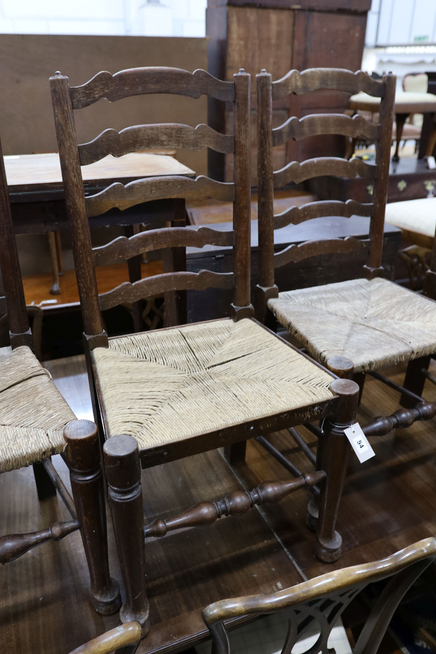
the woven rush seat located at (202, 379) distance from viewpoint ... 130.0 cm.
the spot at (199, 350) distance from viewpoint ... 139.7 cm.
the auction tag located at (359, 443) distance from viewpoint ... 126.8 cm.
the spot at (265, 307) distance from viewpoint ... 158.1 cm.
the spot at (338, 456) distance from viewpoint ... 126.8 cm.
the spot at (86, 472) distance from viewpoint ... 112.2 cm.
